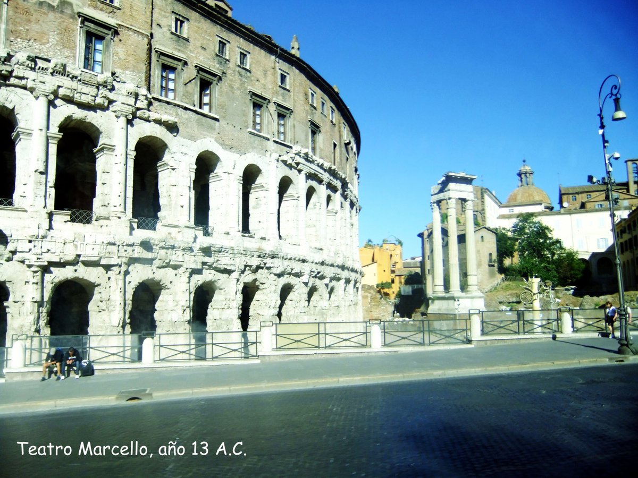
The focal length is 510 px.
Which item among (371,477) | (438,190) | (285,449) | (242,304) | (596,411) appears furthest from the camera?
(438,190)

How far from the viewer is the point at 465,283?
5991 cm

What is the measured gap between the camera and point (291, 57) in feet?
95.4

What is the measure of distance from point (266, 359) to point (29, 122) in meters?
11.8

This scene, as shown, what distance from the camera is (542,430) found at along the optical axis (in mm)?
7922

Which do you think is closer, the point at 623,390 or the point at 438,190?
the point at 623,390

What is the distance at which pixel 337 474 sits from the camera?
6.20 m

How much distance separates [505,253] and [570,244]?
13.2m

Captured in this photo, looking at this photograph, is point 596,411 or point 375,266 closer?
point 596,411

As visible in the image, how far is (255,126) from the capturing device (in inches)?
1049

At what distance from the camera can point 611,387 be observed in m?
11.3

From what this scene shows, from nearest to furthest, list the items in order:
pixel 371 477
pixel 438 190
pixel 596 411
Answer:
pixel 371 477 → pixel 596 411 → pixel 438 190

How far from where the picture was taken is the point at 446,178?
34.4m

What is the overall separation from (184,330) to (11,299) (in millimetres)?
6476

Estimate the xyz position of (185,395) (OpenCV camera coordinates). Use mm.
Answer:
(-3233, 3799, 12414)

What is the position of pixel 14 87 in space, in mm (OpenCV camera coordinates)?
(-10617, -5276, 17906)

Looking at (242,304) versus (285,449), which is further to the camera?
(242,304)

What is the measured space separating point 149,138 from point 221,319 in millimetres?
8472

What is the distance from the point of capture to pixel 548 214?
248ft

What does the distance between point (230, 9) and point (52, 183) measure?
51.4ft

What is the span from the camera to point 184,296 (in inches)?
842

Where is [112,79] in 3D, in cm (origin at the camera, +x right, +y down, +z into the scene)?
(-810, -626, 2017)

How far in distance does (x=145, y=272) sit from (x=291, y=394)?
34.3 feet
